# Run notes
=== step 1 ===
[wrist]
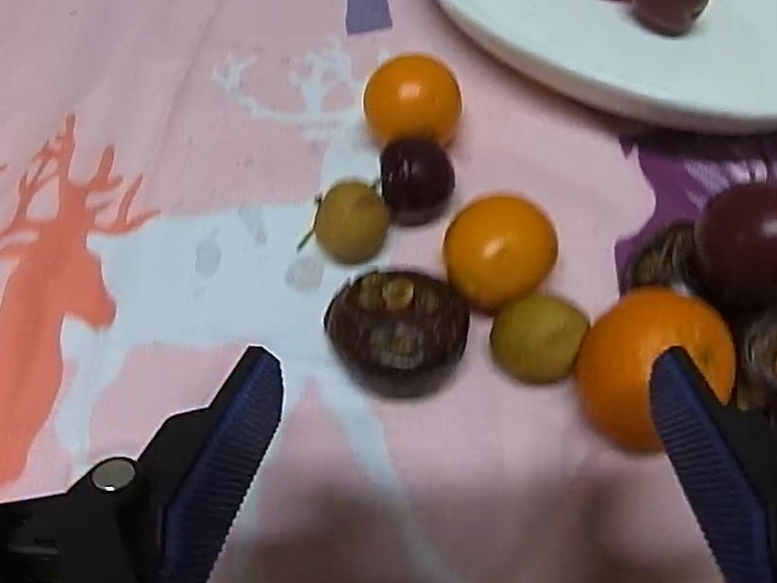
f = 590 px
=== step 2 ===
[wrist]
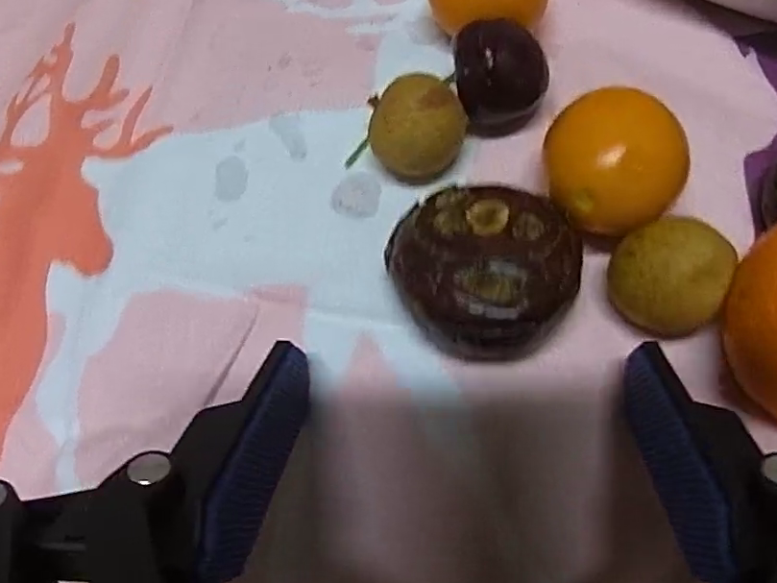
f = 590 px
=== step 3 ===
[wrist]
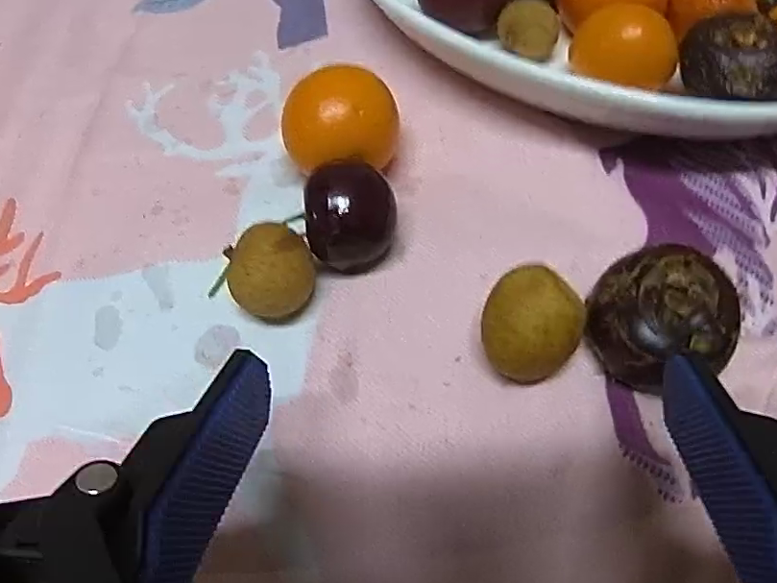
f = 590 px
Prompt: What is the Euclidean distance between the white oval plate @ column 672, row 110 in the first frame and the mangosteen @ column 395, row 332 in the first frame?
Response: It comes to 13.1 cm.

